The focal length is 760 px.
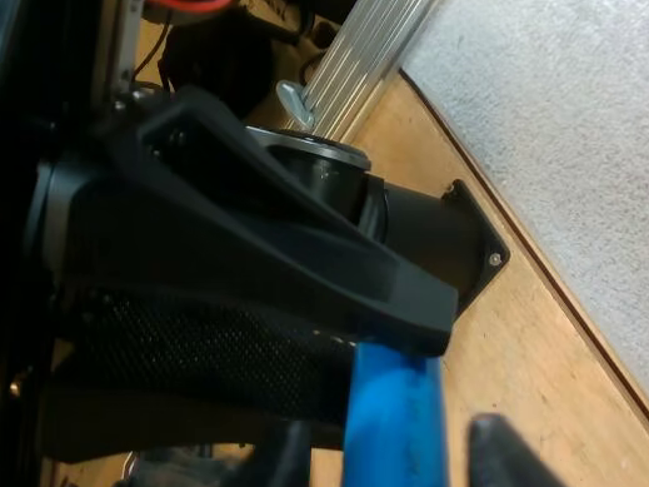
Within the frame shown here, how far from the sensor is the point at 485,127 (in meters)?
0.513

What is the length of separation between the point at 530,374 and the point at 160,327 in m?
0.321

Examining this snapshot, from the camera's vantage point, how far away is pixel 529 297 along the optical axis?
17.80 inches

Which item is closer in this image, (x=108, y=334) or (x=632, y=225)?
(x=108, y=334)

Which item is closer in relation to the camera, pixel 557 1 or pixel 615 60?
pixel 615 60

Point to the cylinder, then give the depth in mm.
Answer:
(397, 441), 116 mm

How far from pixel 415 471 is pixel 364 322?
0.037 m

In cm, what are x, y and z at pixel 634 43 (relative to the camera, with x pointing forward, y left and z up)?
(42.5, -17.3, 11.2)

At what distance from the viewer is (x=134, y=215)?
0.136 metres

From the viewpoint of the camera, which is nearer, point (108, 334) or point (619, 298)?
point (108, 334)

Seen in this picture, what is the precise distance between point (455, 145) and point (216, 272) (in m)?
0.417

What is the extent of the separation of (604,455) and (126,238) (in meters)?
0.330

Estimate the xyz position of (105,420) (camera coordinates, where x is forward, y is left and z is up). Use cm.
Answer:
(16.9, 4.8, -3.9)

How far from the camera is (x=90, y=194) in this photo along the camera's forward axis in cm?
13.5

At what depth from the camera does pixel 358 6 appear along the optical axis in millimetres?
661

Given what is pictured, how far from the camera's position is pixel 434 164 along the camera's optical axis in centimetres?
55.1

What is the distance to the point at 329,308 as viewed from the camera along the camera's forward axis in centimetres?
14.2

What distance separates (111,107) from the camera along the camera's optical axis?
15.2cm
